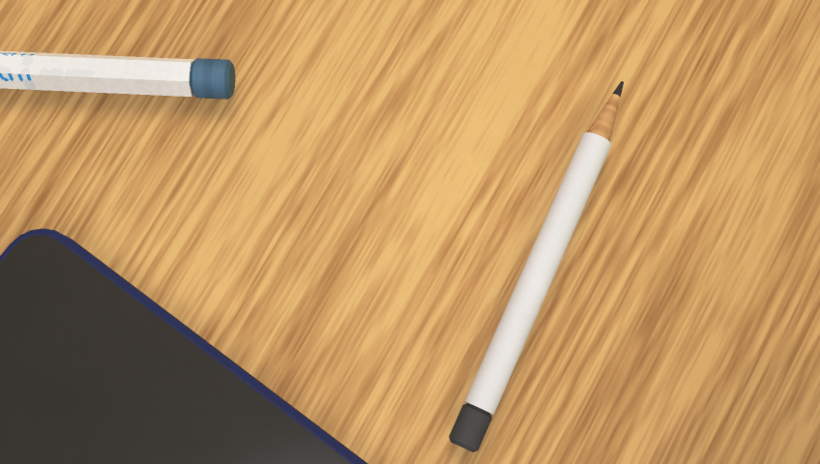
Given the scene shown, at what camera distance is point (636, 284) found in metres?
0.258

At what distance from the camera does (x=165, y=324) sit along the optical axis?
0.815 feet

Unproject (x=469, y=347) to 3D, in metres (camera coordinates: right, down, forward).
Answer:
(0.016, 0.031, 0.255)

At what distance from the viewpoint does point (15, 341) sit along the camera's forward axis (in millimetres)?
248

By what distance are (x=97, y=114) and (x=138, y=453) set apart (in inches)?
3.75

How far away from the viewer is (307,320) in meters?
0.257

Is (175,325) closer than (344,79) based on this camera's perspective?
Yes

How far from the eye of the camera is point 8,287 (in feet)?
0.822

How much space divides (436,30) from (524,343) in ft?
0.304

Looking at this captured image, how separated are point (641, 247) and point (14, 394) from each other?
0.170 meters

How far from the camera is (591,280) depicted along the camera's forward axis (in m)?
0.258

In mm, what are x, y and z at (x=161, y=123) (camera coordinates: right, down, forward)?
(-70, -31, 267)

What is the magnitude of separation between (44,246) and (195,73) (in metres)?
0.061

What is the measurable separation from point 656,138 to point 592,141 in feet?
0.070

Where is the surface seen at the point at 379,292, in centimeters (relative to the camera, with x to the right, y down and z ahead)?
(-0.8, 1.6, 25.8)

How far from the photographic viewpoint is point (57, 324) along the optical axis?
249 mm

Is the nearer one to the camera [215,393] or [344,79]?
[215,393]

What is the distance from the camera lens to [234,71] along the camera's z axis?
0.875 ft

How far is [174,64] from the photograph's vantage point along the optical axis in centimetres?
26.0

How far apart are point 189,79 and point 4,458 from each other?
109 mm
